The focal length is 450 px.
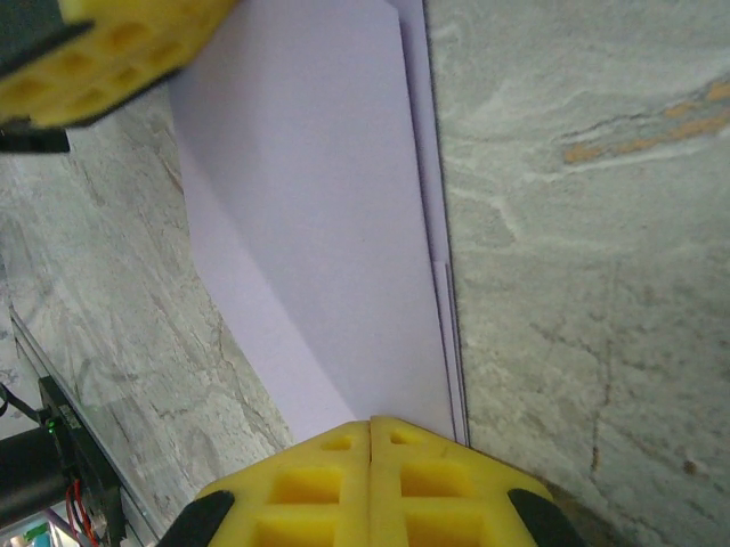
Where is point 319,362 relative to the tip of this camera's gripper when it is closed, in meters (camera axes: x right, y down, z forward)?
(-0.012, -0.014, 0.014)

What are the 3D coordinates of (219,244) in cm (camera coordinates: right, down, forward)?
(-4.4, -0.9, 13.3)

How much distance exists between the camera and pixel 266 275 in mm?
118

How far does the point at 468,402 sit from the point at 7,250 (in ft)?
1.910

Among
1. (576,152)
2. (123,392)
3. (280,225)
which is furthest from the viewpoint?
(123,392)

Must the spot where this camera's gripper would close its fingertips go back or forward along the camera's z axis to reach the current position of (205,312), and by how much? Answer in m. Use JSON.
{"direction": "forward", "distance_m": 0.055}

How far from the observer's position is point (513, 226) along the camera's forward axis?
66 mm

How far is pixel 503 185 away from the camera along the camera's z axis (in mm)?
66

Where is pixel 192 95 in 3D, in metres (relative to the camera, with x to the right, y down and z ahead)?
(-0.050, -0.052, 0.127)

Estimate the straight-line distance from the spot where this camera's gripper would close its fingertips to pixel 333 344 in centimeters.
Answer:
2.3

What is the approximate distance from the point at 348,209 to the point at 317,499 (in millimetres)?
54

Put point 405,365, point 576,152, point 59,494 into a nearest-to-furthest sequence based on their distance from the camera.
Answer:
point 576,152
point 405,365
point 59,494

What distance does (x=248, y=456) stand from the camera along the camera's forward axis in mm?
145

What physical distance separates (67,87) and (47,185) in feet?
0.776

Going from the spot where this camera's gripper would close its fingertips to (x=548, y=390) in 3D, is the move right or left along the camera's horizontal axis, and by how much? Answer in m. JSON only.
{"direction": "right", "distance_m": 0.026}

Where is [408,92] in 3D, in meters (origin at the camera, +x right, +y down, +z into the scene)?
(0.007, -0.031, 0.075)

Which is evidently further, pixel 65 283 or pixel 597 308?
pixel 65 283

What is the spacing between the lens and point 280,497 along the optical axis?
7.0 cm

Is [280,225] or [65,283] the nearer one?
[280,225]

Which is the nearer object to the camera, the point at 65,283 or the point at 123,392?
the point at 123,392

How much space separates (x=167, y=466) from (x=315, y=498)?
0.172 metres

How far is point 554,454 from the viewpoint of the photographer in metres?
0.068

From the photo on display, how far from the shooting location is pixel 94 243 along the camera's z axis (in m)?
0.230

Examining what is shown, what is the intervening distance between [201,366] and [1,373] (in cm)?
59.3

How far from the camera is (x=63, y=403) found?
1.247 ft

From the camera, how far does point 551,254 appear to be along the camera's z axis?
0.206ft
